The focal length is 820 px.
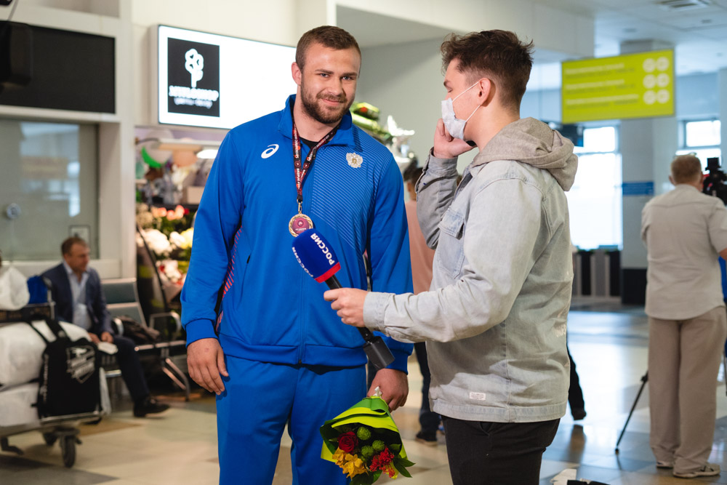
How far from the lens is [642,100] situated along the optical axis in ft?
37.6

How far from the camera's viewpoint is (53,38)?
7.19 m

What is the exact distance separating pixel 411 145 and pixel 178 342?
15.1 ft

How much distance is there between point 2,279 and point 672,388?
421 cm

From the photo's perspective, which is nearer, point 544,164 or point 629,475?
point 544,164

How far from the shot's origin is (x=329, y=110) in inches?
93.1

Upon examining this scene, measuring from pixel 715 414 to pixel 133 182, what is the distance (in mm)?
5384

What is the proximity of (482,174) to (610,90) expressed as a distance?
10.7 meters

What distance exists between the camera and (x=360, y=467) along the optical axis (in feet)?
6.16

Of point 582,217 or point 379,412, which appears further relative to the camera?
point 582,217

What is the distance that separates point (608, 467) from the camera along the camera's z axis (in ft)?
16.1

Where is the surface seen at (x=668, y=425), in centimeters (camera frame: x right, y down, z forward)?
(181, 109, 491)

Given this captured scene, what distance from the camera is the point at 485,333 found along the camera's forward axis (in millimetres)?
1865

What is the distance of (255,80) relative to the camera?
28.1 ft

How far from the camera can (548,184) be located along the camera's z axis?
1.85 m

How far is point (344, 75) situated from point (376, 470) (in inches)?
43.7

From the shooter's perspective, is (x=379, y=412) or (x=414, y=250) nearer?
(x=379, y=412)

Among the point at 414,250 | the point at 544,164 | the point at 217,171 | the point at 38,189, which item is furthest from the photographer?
the point at 38,189

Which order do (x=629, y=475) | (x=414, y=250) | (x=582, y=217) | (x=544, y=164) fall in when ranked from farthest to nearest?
(x=582, y=217), (x=414, y=250), (x=629, y=475), (x=544, y=164)

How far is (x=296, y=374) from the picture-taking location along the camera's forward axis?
228 cm

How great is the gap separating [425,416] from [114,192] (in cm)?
387

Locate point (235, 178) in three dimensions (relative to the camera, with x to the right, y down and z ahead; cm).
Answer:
(-37, -18, 237)

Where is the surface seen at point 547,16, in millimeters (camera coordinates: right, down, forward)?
(2645, -3258, 11883)
